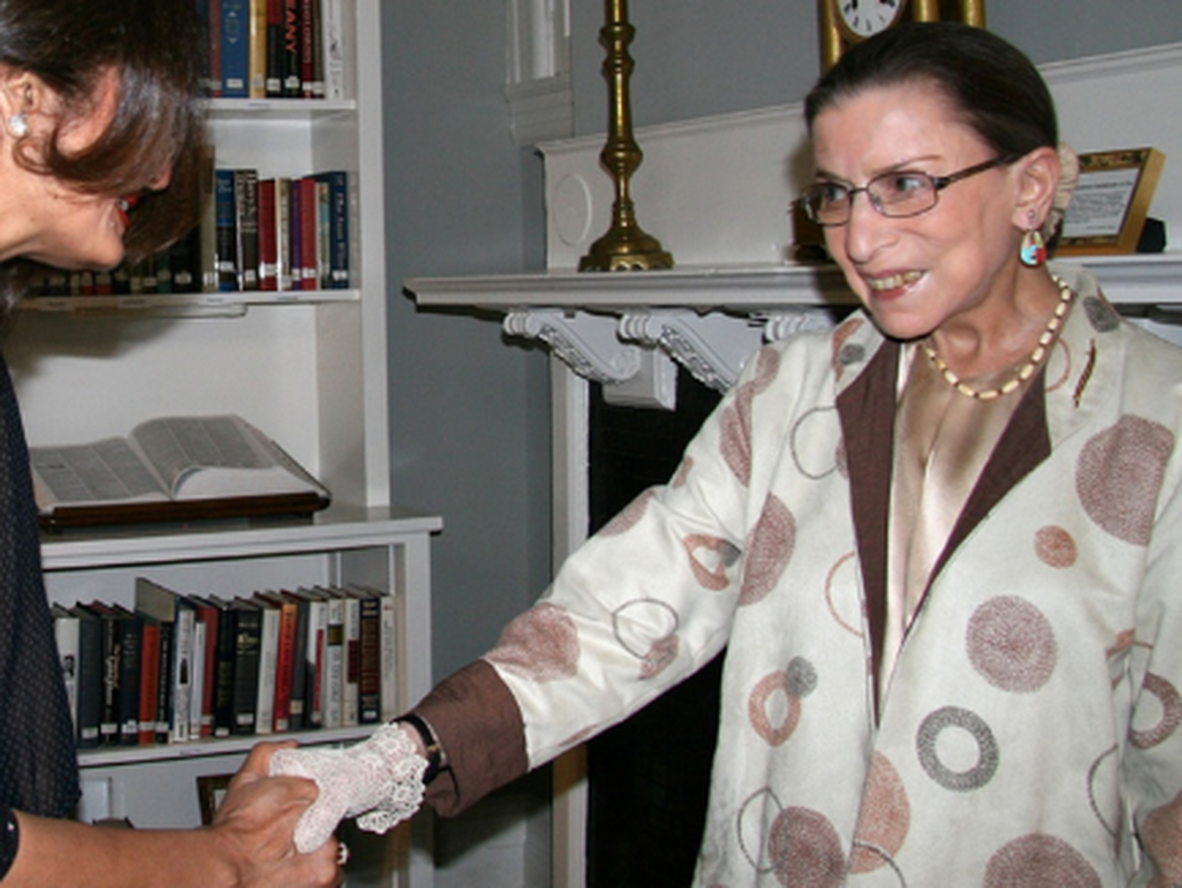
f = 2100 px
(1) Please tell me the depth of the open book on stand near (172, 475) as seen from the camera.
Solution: Somewhere near 2.56 metres.
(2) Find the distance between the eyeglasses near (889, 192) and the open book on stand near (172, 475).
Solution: 1.26 metres or so.
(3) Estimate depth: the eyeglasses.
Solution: The camera is 1.53 metres from the eyeglasses.
